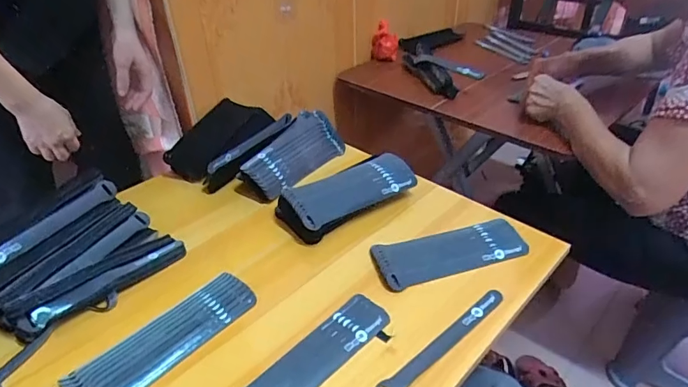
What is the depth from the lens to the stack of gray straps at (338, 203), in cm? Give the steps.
Edge pixels: (285, 225), (401, 158)
True size across the view ≈ 20.2 cm
Apparent size = √((401 − 285)² + (225 − 158)²) = 134 px
Focal length ≈ 450 px
Distance = focal length × true size ÷ apparent size = 450 × 20.2 ÷ 134 = 67.8 cm
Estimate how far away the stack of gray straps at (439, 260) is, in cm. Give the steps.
Edge pixels: (376, 270), (522, 239)
True size across the view ≈ 19.9 cm
Apparent size = √((522 − 376)² + (270 − 239)²) = 149 px
Distance = focal length × true size ÷ apparent size = 450 × 19.9 ÷ 149 = 60.1 cm
